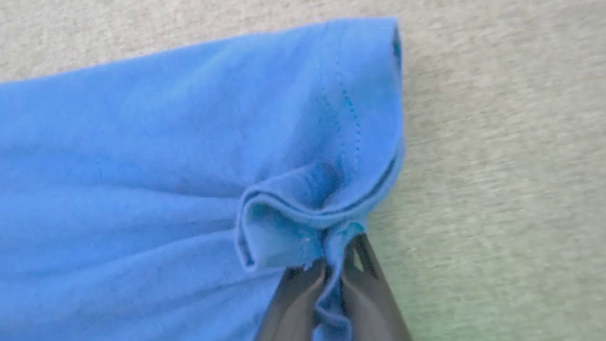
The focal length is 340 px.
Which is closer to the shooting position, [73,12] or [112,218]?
[112,218]

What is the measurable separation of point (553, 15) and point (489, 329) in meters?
0.101

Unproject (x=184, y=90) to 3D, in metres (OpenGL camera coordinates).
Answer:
(-0.039, 0.026, -0.119)

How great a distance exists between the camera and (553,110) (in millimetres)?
96

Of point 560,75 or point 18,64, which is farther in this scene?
point 18,64

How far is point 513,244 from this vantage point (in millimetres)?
90

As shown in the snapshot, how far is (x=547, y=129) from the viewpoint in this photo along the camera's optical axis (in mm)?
95

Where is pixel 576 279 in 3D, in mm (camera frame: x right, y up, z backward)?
(77, -30, -84)

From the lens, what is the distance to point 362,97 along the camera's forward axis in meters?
0.098

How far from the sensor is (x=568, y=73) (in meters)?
0.098

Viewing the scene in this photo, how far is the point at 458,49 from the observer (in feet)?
0.355

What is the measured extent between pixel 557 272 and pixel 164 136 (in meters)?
0.129

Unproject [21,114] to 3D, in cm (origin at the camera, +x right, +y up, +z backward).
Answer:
(-10.4, 2.1, -13.5)

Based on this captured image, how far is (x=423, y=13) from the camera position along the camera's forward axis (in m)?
0.115

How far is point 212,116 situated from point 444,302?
9.3 cm

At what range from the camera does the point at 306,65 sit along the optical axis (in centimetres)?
10.5

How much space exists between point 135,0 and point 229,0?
4.0cm

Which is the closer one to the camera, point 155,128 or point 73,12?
point 155,128

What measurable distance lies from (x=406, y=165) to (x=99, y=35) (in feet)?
0.414

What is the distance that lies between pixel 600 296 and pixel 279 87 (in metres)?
0.112

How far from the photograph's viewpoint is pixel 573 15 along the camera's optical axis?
10.3cm
